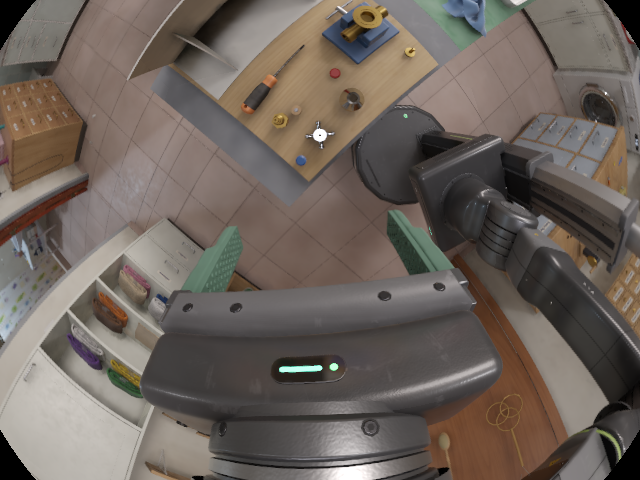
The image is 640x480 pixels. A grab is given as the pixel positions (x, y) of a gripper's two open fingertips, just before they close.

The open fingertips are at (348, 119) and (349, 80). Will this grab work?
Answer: Yes

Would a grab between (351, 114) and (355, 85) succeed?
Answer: Yes

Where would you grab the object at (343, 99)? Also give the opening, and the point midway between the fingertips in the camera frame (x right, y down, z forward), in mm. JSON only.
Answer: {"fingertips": [[339, 88], [363, 111]], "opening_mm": 73, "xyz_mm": [68, -300, 412]}

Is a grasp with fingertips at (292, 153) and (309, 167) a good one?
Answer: Yes

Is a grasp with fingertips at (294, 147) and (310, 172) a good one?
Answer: Yes

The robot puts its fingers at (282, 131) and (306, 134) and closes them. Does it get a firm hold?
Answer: No

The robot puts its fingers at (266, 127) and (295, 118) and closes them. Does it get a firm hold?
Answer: Yes

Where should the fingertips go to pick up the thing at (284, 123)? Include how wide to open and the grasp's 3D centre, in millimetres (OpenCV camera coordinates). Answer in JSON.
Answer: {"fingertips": [[276, 109], [283, 131]], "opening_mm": 50, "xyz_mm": [-83, -251, 419]}

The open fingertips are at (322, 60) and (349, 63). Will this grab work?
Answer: No

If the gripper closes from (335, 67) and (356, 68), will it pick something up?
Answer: No

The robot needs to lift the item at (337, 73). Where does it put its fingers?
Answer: [[324, 73], [345, 74]]

